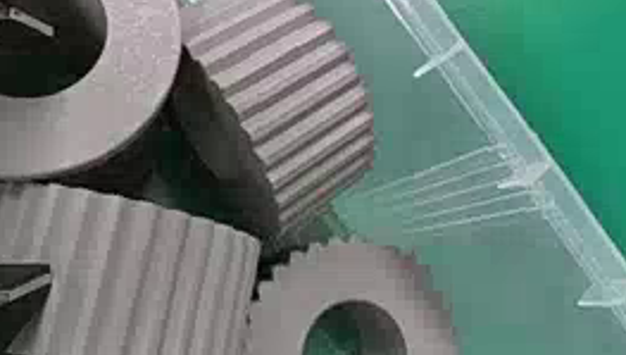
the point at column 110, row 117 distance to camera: 16.2 centimeters
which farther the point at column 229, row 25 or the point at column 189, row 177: the point at column 189, row 177
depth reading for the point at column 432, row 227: 23.1 centimeters
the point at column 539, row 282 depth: 19.7 centimeters
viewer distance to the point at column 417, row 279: 23.5 centimeters
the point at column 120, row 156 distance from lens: 18.8 centimeters
